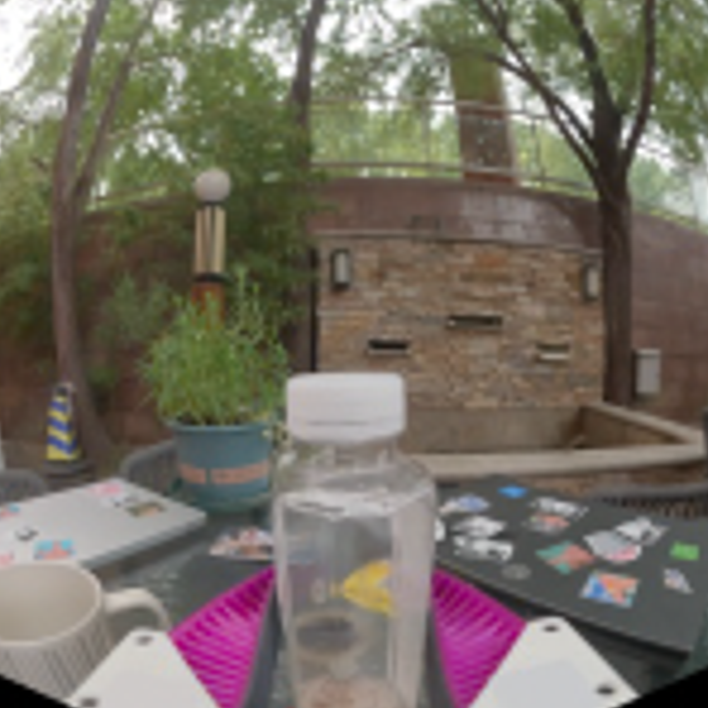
* **point [337, 270] camera distance (metres):** 3.18
* **the cup at [31, 619] camera distance (metres):** 0.15
* **point [88, 361] camera distance (metres):** 2.85
